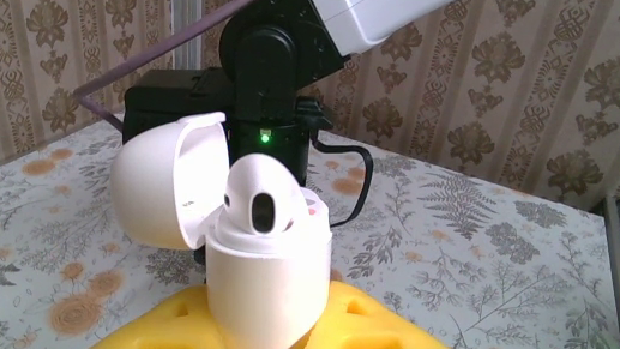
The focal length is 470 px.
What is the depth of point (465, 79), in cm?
68.5
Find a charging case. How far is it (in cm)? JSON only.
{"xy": [265, 277], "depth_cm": 6.9}
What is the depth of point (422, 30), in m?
0.690
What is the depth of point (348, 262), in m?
0.497
